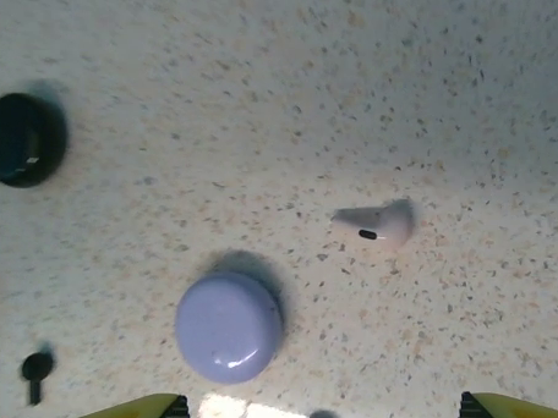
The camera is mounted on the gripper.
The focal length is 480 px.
Is the pale pink earbud @ (373, 224) closer to the image's left edge than to its right edge?
no

Which direction, right or left, would a camera pan that heads away from the pale pink earbud @ (373, 224)?
left

To get the closed black case @ (22, 138) out of the picture by the shortest sideways route, do I slide it right or left?
left

